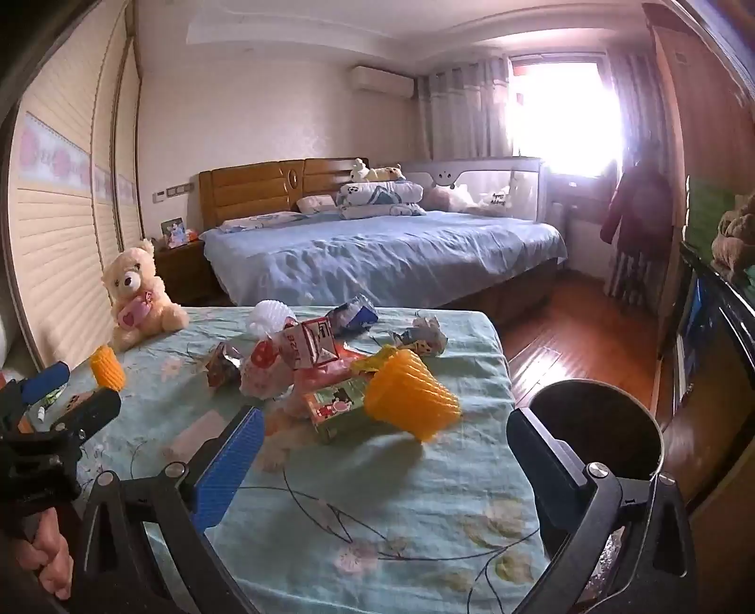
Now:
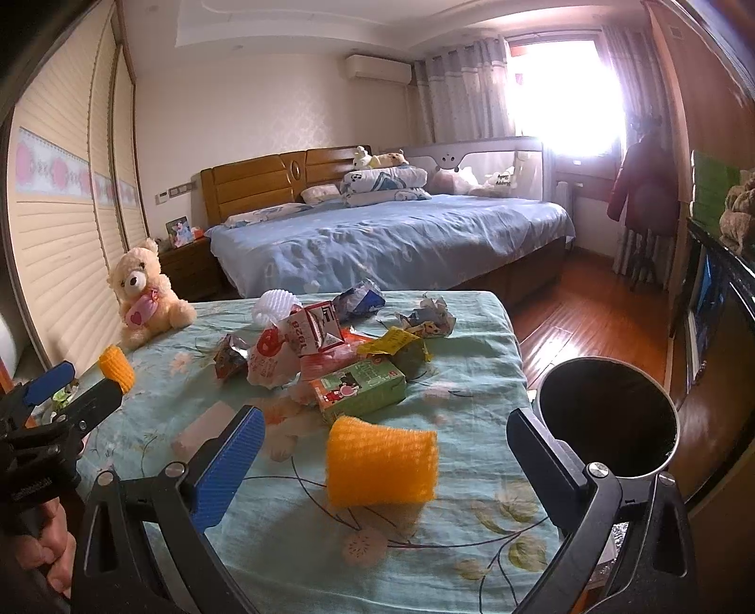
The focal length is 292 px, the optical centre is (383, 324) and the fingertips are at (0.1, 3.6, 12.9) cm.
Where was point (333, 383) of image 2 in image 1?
[326, 398]
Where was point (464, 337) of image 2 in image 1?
[455, 357]
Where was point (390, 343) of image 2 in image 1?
[383, 360]
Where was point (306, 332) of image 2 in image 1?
[301, 347]
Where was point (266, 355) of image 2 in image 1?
[260, 367]
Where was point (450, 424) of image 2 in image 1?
[440, 442]
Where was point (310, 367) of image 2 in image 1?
[303, 380]
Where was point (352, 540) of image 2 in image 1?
[343, 551]
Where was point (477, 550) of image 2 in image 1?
[465, 563]
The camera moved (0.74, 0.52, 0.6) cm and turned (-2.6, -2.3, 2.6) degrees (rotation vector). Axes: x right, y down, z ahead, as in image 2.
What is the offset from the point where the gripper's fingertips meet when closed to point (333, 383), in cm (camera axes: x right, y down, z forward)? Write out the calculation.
Match in image 1: (326, 398)
Lens distortion: too large to triangulate
Depth ≈ 28.0 cm
Right of the camera = (x − centre x) × depth / focal length = (333 − 383) × 28.0 / 292 = -4.8 cm
Down from the camera = (y − centre y) × depth / focal length = (383 − 324) × 28.0 / 292 = 5.7 cm
Offset = (right, down, depth) − fingertips = (-4.8, 5.7, 28.0) − (0.1, 3.6, 12.9) = (-4.9, 2.1, 15.1) cm
Between the fingers? no
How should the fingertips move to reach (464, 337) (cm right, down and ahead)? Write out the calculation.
Match in image 1: (455, 357)
Lens distortion: small
Without the rotation = (455, 357) rotated by (2.6, 2.3, -2.6) degrees = (468, 340)
Disparity in x = 468 − 464 = 4 px, too small to triangulate
Depth ≈ 35.9 cm
Right of the camera ≈ 10.3 cm
Down from the camera ≈ 1.7 cm
Offset = (right, down, depth) − fingertips = (10.3, 1.7, 35.9) − (0.1, 3.6, 12.9) = (10.2, -1.9, 23.0) cm
Between the fingers? no
